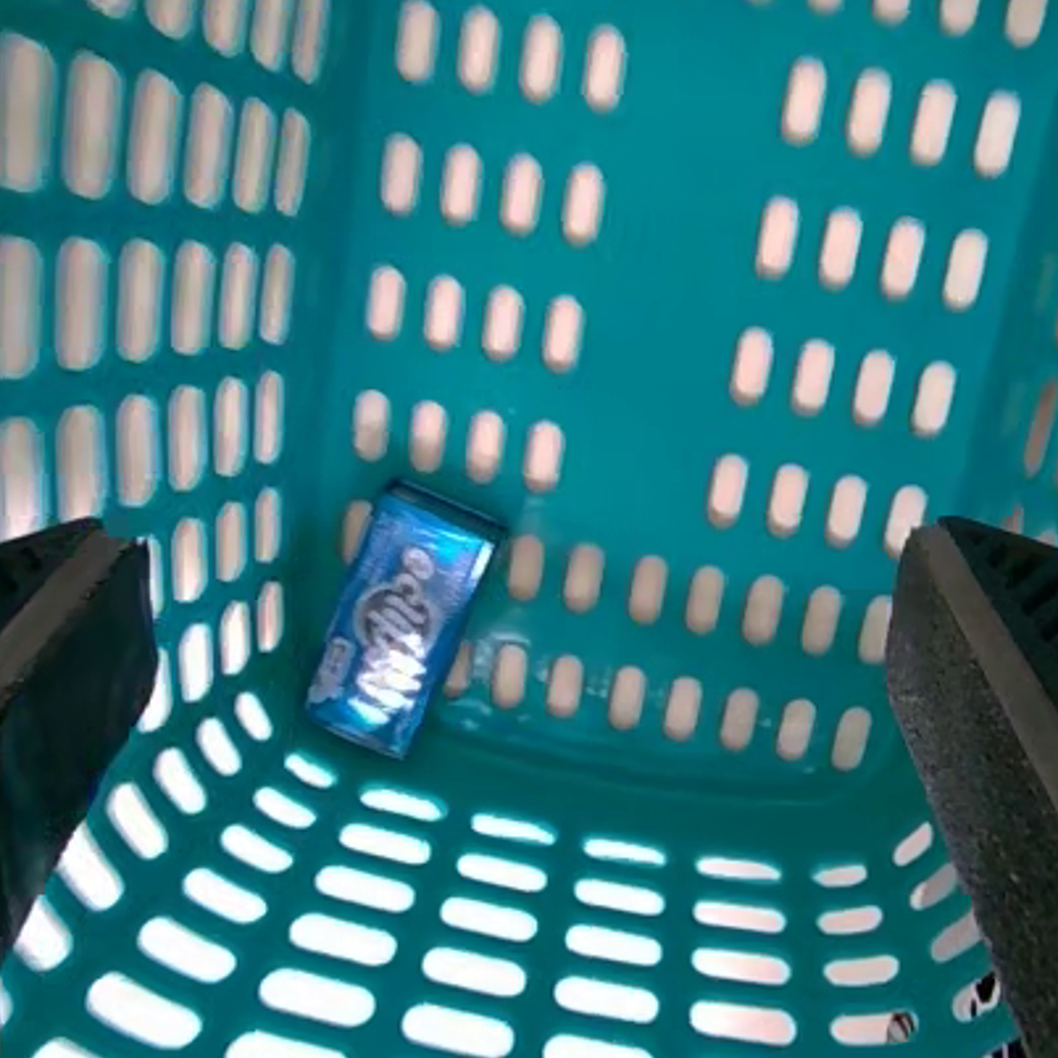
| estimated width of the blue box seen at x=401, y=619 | 3.7 cm. |
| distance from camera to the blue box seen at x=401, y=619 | 30.3 cm. |
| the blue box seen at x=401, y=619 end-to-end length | 8.0 cm. |
